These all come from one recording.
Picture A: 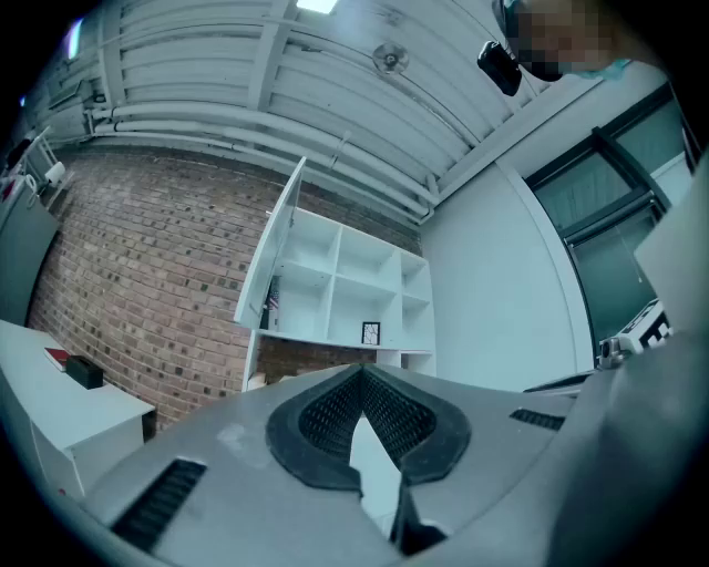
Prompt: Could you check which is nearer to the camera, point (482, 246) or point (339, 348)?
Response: point (339, 348)

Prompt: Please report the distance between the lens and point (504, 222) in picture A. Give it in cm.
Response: 99.3

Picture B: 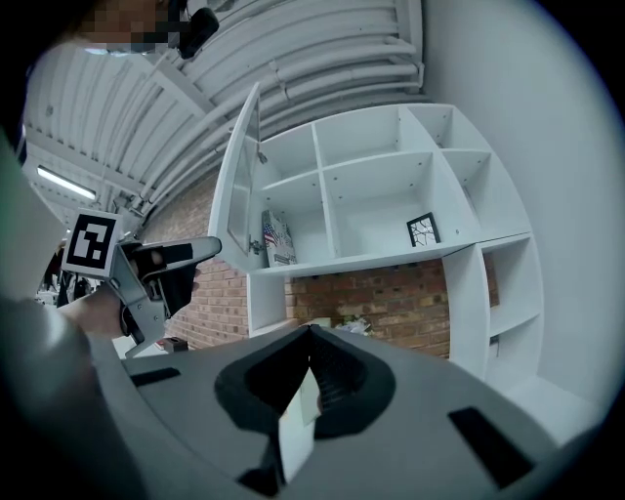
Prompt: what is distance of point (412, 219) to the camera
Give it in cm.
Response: 55.1

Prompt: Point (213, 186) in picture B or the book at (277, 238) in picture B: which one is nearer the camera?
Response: book at (277, 238) in picture B

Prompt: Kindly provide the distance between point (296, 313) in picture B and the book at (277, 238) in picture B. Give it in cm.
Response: 37.9

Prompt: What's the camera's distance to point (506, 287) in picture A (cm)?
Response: 91.8

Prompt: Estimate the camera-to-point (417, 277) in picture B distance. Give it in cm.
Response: 55.0

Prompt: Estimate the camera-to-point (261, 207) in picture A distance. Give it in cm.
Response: 104.7

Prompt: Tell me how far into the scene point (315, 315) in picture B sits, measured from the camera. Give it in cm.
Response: 65.4

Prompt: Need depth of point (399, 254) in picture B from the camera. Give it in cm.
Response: 32.6

